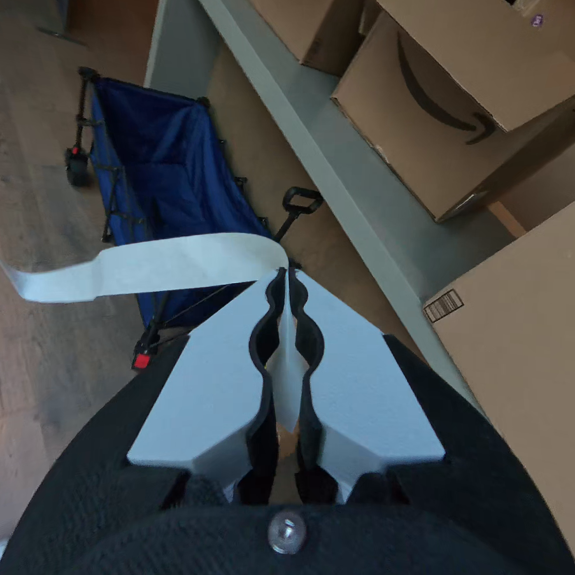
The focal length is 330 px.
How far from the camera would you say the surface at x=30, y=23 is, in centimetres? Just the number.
227.2
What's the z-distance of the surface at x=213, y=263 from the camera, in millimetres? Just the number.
167
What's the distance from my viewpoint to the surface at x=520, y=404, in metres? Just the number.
0.549
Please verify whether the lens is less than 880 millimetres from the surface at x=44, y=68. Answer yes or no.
No
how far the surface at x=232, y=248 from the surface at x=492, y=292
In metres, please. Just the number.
0.568
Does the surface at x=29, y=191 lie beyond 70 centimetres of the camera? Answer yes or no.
Yes
